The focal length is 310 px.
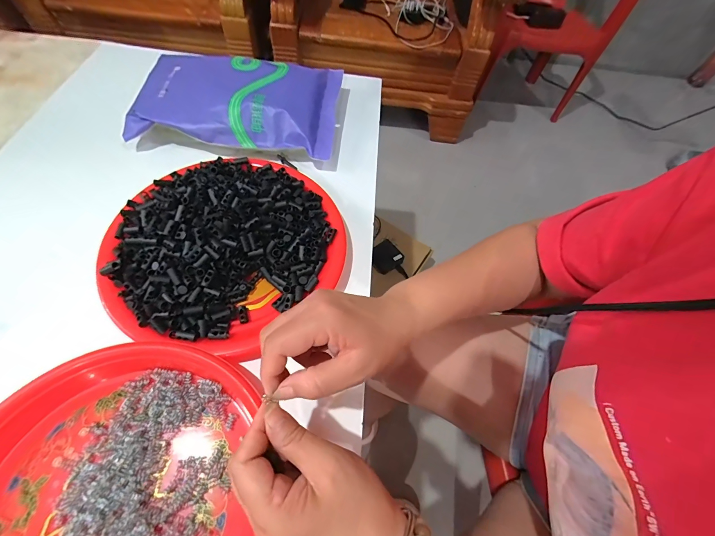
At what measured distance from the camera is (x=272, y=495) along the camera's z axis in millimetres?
180

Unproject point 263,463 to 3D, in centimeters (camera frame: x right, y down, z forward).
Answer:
(-5.8, 12.2, 19.3)

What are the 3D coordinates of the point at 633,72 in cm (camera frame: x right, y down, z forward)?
(147.0, -104.2, 165.5)

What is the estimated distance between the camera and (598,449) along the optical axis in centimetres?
20.9

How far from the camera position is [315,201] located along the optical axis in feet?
1.25

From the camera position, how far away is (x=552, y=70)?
5.531 feet

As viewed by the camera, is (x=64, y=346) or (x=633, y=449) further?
(x=64, y=346)

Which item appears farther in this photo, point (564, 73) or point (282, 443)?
point (564, 73)

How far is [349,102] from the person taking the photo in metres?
0.55

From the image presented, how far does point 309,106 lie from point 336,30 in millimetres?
960

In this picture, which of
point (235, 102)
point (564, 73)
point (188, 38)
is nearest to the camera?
point (235, 102)

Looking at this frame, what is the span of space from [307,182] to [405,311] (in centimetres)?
24.5

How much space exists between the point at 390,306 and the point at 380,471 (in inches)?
24.47

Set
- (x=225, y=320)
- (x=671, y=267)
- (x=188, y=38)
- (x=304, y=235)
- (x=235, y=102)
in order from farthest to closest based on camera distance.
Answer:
(x=188, y=38), (x=235, y=102), (x=304, y=235), (x=225, y=320), (x=671, y=267)

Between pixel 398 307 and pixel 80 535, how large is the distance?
0.29m

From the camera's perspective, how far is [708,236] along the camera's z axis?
0.17 metres

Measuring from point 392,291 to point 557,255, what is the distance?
0.514ft

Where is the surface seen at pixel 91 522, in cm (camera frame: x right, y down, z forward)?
(-20.1, 19.2, 23.5)

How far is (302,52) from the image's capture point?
1.03 m

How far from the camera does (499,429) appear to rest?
0.40m

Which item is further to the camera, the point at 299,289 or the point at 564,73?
the point at 564,73

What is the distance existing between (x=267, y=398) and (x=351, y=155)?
1.238ft

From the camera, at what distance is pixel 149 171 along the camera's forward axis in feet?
1.50
